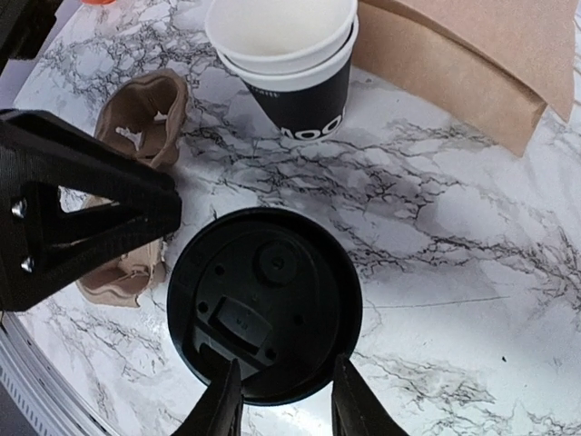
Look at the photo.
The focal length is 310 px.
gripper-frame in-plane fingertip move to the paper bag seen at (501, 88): 18 cm to the right, 9 cm up
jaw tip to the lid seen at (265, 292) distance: 4 cm
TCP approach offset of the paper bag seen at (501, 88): 17 cm
